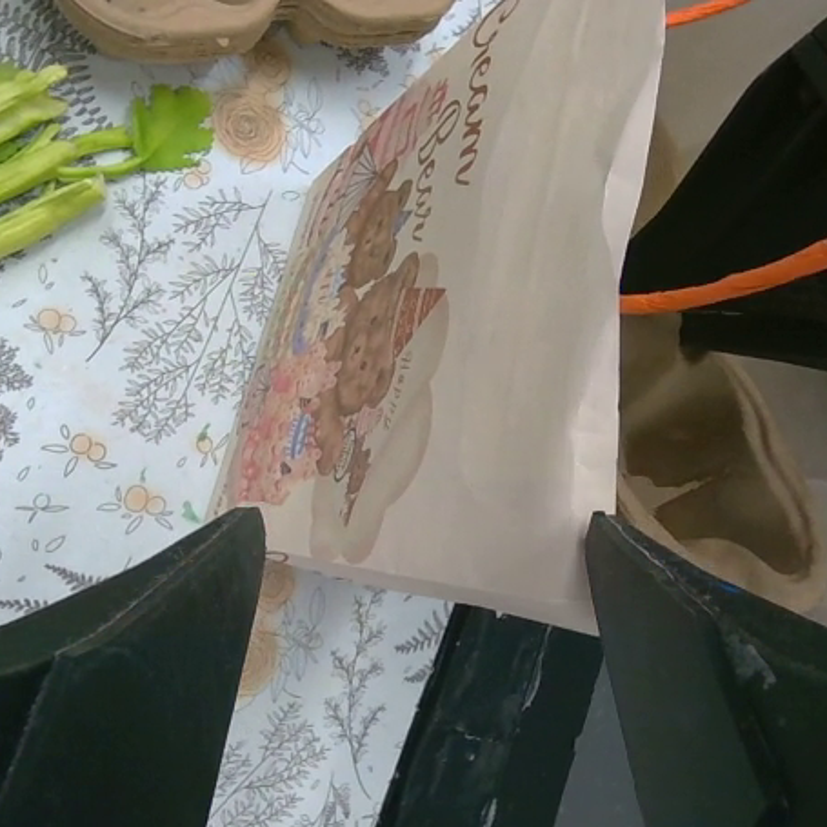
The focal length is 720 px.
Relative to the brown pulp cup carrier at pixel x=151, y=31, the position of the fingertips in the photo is lower.
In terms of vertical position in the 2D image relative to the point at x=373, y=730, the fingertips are further up.
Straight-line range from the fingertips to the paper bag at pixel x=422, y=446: 0.047 m.
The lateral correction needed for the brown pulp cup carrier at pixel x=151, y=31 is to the left.
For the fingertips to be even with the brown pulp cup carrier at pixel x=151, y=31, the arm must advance 0.254 m.
